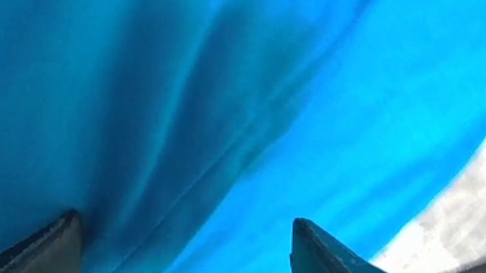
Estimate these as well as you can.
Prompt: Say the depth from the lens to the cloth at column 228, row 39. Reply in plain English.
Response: The cloth at column 228, row 39 sits 13.8 cm from the camera.

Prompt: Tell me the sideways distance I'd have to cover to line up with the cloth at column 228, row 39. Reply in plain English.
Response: The left/right displacement of the cloth at column 228, row 39 relative to the tool tip is 1.2 cm right.

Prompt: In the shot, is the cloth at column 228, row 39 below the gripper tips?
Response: No.

